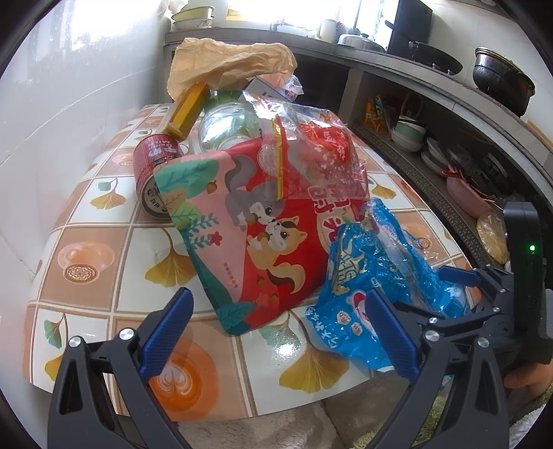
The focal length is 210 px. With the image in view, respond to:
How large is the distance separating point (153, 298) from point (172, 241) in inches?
2.42

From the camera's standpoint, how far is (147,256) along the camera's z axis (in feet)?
0.56

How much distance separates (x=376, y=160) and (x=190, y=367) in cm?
45.1

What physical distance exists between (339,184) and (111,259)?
0.22 meters

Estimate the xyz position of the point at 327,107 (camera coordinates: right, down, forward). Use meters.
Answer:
(0.364, -0.883, 1.272)

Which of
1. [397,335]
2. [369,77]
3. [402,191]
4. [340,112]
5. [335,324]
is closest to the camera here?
[397,335]

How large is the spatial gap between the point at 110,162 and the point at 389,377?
451 mm

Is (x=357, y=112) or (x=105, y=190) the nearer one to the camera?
(x=105, y=190)

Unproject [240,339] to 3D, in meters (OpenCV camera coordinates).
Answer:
(-0.026, 0.077, 0.138)

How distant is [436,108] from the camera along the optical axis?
83.1 centimetres

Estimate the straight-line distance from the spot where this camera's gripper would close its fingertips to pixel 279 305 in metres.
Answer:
0.03

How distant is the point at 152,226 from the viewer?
194 mm

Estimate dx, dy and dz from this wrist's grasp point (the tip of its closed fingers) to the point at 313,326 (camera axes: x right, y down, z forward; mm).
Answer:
(29, 37, 20)

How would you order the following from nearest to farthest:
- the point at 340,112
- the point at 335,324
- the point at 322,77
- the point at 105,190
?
the point at 335,324 → the point at 105,190 → the point at 340,112 → the point at 322,77

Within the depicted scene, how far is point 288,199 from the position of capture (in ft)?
0.48

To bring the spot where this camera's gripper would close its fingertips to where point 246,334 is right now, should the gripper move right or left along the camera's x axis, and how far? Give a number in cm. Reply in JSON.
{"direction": "left", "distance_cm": 2.1}

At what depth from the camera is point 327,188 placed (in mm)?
166

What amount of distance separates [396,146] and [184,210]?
1003 millimetres

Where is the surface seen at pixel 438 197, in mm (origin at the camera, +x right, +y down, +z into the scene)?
(601, -131, 612)

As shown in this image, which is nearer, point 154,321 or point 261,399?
point 154,321

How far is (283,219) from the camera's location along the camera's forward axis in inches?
5.68

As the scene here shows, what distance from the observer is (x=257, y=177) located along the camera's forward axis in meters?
0.13

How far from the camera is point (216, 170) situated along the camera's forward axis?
0.12 meters

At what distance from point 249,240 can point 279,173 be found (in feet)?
0.16

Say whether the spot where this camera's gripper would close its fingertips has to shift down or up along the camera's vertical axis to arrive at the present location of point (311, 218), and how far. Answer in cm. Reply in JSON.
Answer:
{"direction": "up", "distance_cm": 4.5}

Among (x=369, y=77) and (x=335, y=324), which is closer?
(x=335, y=324)

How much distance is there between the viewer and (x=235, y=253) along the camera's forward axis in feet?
0.42
